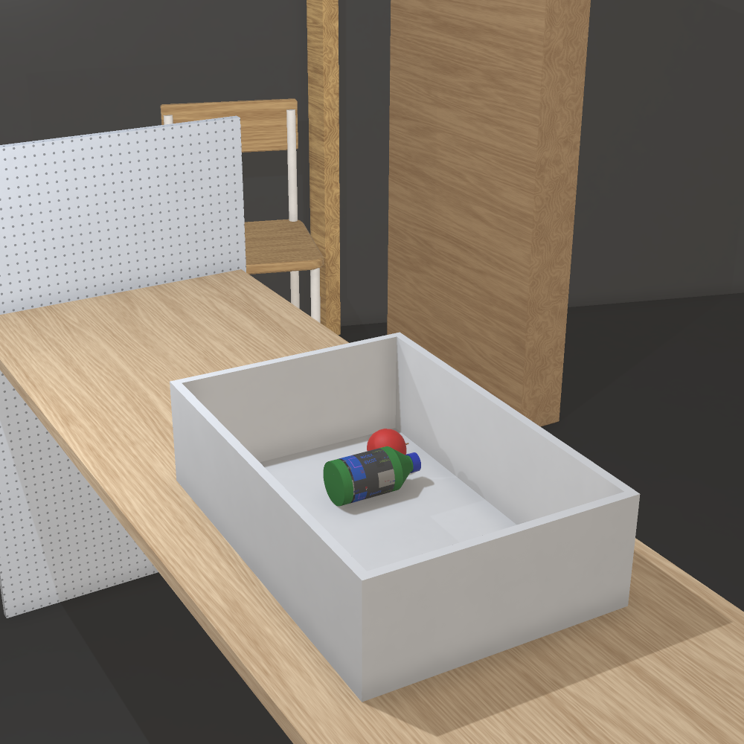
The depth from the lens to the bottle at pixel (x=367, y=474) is 1.84m.
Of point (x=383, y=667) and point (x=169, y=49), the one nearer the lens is point (x=383, y=667).
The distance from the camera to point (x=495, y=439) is 1.82m.
